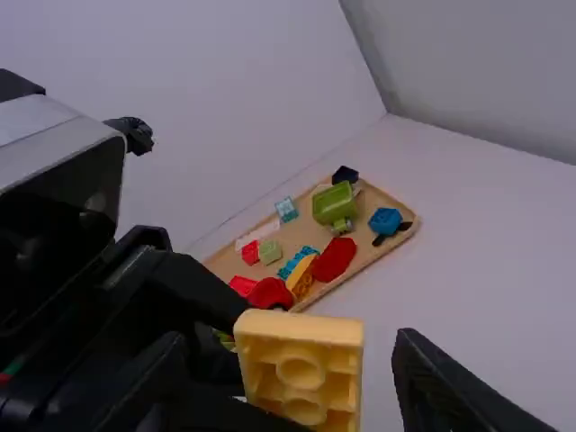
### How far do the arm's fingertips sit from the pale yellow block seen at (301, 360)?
0.5 cm.

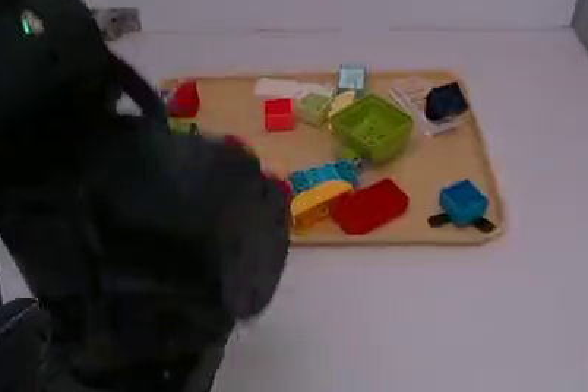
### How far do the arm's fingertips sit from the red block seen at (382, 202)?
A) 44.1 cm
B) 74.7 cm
A)

